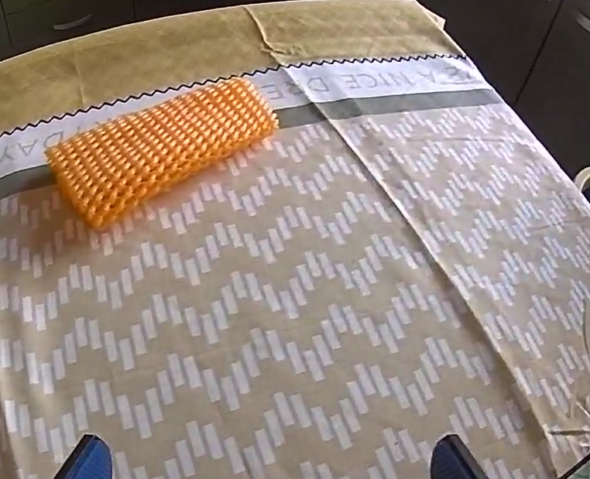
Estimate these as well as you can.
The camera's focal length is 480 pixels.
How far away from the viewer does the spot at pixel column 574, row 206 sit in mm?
320 millimeters
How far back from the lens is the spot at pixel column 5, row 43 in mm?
1383 millimeters
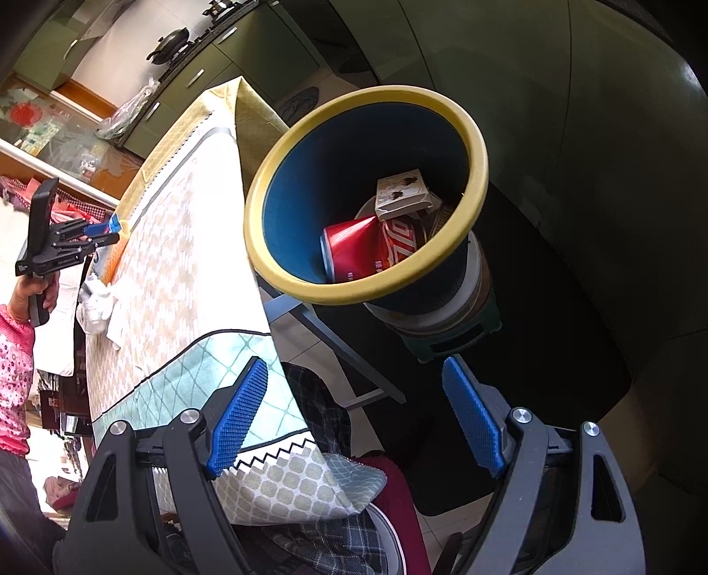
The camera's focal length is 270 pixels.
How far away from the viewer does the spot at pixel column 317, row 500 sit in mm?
129 millimeters
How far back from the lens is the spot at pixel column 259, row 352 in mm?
191 millimeters
